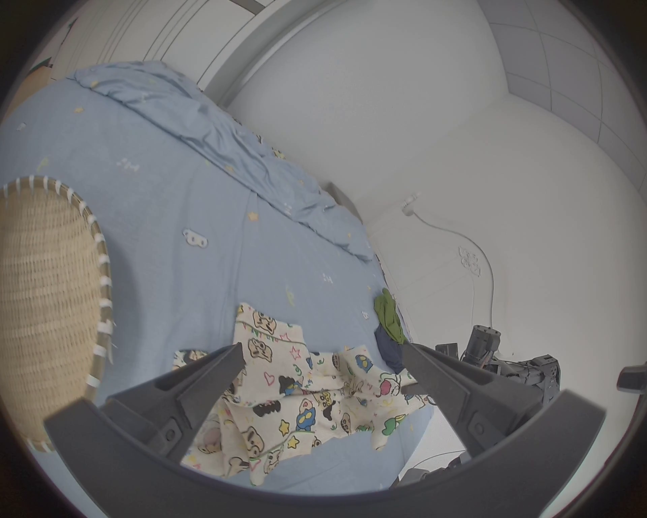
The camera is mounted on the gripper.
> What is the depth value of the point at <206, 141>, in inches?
16
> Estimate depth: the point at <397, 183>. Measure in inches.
62
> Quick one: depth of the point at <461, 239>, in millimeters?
972
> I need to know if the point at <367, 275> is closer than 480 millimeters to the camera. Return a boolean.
False
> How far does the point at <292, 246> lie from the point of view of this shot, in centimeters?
53
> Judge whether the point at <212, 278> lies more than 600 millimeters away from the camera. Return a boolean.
False
